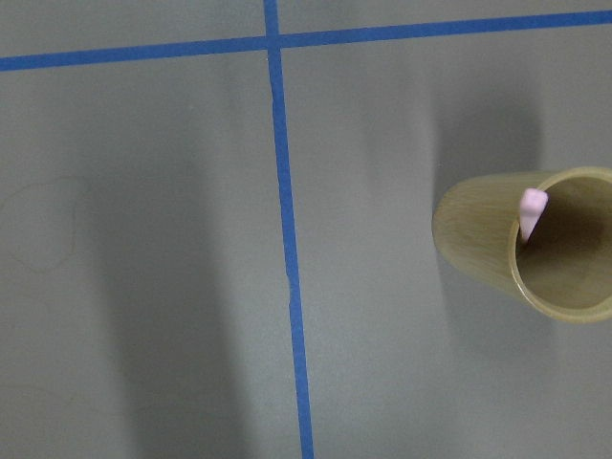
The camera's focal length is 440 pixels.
Taking depth into account, pixel <261, 281> and pixel <356, 358> are 3.9 in apart.
From the look of it, pixel <550, 77> is 13.5 in from the camera.
The distance between the lens and pixel <591, 28> is 13.4 in.
Pixel <190, 236> lies at a distance from pixel <550, 77> of about 12.1 in.
